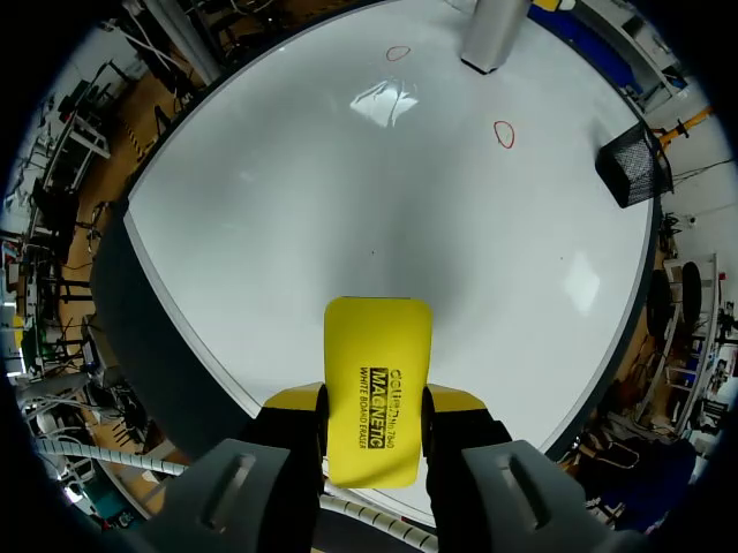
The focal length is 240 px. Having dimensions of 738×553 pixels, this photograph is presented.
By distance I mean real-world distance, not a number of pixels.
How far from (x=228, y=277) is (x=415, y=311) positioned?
16.1 centimetres

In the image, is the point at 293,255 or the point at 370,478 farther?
the point at 293,255

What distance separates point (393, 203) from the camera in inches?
7.12

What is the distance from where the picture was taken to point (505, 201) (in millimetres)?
181

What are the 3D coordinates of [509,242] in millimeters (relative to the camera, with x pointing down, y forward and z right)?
(-33, 180, 112)

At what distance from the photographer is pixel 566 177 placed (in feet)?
0.602

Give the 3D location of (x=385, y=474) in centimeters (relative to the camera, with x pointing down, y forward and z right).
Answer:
(9.5, 9.3, 0.5)

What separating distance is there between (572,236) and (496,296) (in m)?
0.115

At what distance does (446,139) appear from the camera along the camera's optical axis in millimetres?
184

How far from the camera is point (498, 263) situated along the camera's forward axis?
17.9 cm

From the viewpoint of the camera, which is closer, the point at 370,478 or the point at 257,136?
the point at 370,478

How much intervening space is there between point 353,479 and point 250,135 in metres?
0.285

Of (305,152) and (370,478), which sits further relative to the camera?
(305,152)

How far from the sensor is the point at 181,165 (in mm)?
185

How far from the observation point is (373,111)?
0.186 m

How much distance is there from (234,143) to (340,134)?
0.365 ft

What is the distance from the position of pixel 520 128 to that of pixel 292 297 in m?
0.280

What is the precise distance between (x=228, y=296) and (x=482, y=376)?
22.0cm

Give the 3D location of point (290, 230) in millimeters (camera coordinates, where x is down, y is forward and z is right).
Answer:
(-40, 180, -67)

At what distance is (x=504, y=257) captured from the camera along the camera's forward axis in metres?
0.179

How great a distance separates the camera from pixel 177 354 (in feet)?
0.569
